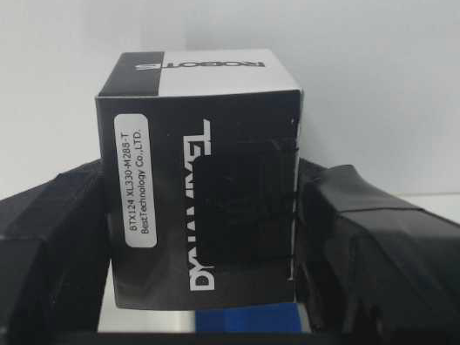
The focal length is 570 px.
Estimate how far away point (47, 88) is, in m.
0.20
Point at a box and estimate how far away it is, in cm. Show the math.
Pixel: (199, 125)
Endpoints: (105, 182), (296, 177)
Apparent size = sqrt((296 - 105)^2 + (182 - 177)^2) = 191 px
True size ≈ 4.4 cm
Depth = focal length * true size / apparent size = 570 * 4.4 / 191 = 13.1 cm
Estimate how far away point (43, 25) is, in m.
0.19
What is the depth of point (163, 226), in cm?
13.7
